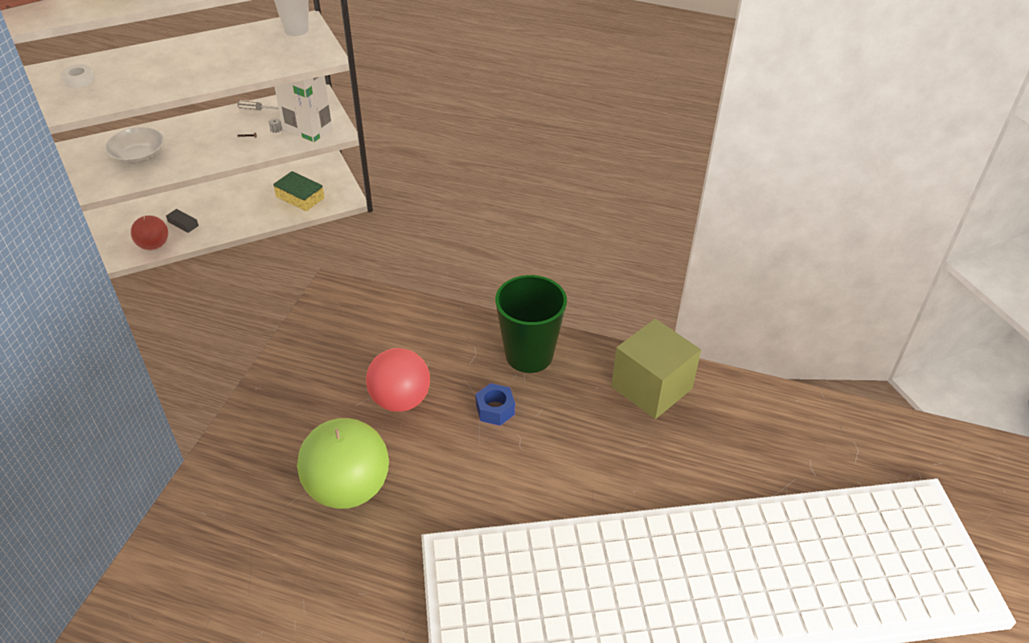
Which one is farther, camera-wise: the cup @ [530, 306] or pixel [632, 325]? That would be pixel [632, 325].
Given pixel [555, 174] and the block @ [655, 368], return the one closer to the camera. The block @ [655, 368] is in front.
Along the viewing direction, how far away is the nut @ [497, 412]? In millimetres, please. Somewhere near 817 millimeters.
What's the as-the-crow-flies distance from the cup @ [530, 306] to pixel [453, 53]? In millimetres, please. ~2041 millimeters
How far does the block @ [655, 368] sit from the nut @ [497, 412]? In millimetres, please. roughly 144 millimeters
